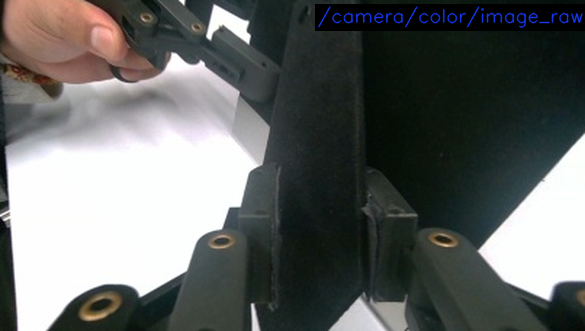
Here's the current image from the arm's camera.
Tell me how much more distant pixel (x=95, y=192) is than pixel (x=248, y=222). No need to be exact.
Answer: around 129 mm
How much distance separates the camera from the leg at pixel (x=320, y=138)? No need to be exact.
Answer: around 90 mm
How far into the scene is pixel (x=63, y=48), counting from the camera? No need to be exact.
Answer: around 184 mm
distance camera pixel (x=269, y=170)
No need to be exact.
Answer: around 94 mm
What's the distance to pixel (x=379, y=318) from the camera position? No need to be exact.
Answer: around 133 mm
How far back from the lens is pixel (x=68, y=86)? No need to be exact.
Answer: around 292 mm
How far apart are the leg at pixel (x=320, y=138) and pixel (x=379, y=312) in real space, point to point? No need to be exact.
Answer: around 88 mm
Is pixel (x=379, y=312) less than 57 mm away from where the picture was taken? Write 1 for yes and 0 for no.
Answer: 0
